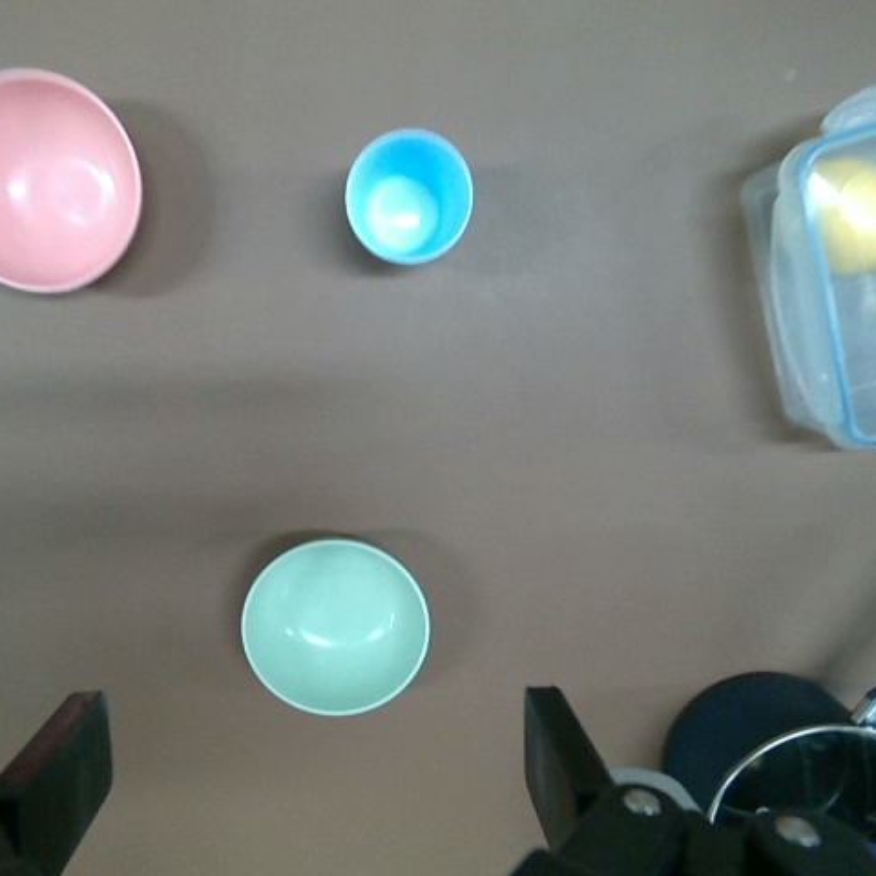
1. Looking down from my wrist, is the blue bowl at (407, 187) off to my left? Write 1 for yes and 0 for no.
0
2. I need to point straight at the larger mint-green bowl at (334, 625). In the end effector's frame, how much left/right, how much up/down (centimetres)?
Move the gripper 1.0 cm to the left and 13.1 cm down.
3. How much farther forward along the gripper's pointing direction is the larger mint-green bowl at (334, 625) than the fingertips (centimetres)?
Looks like 38.2 cm.
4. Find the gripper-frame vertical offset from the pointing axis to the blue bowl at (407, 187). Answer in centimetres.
The gripper's vertical error to the blue bowl at (407, 187), expressed in its own frame, is 19.7 cm up.
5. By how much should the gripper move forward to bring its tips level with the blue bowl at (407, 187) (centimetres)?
The blue bowl at (407, 187): 35.2 cm.
